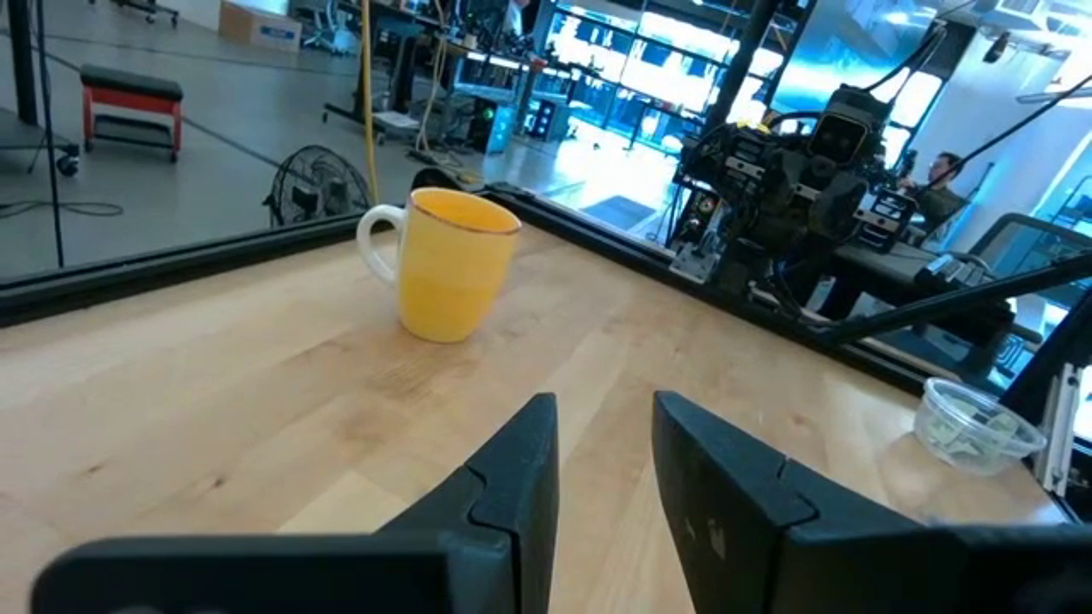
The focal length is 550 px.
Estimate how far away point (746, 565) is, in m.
0.067
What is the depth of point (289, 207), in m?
1.875
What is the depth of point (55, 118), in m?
2.761
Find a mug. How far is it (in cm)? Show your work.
Position in the image: (447, 261)
Edges: (357, 233), (501, 286)
Size in pixels = sqrt((501 - 357)^2 + (286 - 233)^2) = 153 px
True size ≈ 12.0 cm
Distance = focal length * true size / size in pixels = 550 * 12.0 / 153 = 43.1 cm
